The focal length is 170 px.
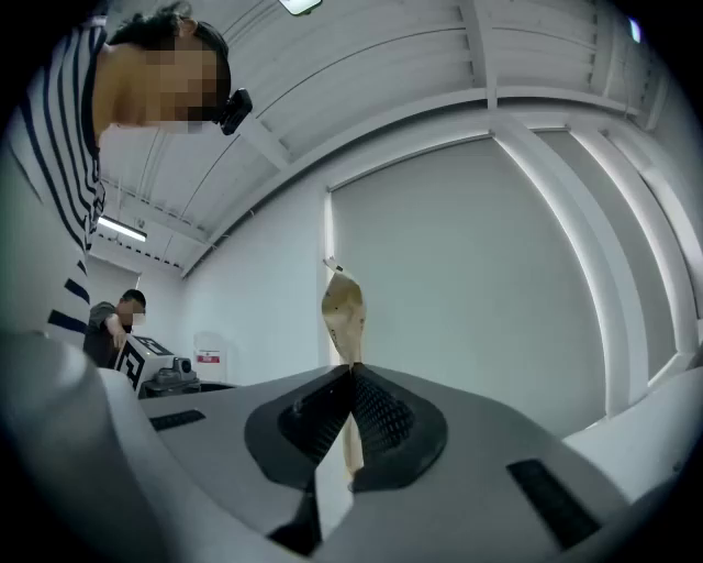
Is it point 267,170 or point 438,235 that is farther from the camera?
point 267,170

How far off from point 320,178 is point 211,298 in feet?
5.89

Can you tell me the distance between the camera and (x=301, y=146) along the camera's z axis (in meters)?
1.23

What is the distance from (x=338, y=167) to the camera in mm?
1226

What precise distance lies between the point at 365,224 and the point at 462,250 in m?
0.65

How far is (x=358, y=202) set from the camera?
1.21 metres

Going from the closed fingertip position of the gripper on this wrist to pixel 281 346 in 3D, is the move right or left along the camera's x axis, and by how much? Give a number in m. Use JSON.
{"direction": "left", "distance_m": 0.430}

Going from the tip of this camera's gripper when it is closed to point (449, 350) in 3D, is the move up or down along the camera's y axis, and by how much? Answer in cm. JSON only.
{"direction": "down", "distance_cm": 27.8}

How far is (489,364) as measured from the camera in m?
0.59

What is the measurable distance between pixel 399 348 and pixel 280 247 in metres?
1.07

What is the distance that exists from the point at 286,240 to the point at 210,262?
1.72 meters

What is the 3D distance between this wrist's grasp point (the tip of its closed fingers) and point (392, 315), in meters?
0.80

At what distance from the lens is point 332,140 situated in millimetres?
1081

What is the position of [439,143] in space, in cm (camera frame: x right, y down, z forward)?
(69.9, -111.4, 102.8)

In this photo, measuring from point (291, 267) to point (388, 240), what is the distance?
2.161ft

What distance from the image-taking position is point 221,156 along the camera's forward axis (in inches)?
42.25

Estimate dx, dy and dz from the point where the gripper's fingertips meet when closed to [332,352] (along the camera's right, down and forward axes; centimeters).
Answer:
(-11.6, 35.7, 79.4)

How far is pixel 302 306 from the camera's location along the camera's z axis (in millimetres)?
933

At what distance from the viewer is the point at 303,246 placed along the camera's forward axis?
1.08 m

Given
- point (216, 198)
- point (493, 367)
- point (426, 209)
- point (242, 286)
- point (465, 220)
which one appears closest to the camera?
point (493, 367)

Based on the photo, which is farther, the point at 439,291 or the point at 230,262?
the point at 230,262

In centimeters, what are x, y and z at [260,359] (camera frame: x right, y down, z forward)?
(-62.8, 53.0, 97.6)

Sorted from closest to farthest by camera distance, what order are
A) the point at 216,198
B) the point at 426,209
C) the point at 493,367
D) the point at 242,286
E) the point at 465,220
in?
the point at 493,367 → the point at 465,220 → the point at 426,209 → the point at 242,286 → the point at 216,198

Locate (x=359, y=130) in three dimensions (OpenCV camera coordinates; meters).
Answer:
(0.046, -1.169, 1.028)

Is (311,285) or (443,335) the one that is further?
(311,285)

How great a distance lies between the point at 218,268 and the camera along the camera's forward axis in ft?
5.65

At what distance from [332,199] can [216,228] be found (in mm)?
1585
